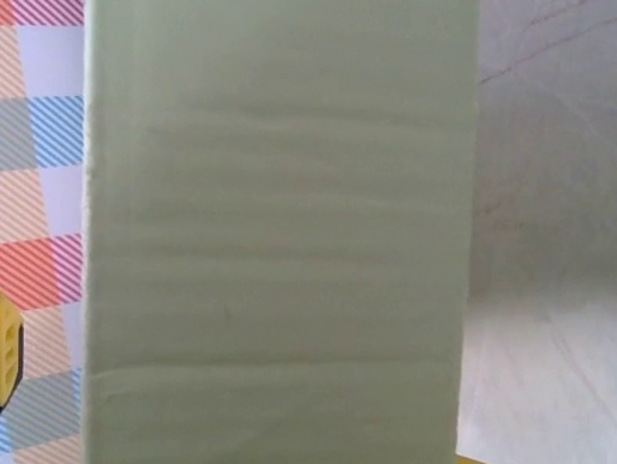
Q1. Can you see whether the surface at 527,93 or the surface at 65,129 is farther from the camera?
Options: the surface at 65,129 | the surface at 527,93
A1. the surface at 65,129

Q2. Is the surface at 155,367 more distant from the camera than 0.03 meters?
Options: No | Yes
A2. Yes

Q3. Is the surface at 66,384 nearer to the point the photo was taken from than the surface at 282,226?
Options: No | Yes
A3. No

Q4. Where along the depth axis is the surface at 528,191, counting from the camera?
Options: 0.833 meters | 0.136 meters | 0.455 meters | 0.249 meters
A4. 0.136 meters

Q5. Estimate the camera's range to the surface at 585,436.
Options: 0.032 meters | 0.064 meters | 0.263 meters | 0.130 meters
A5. 0.130 meters

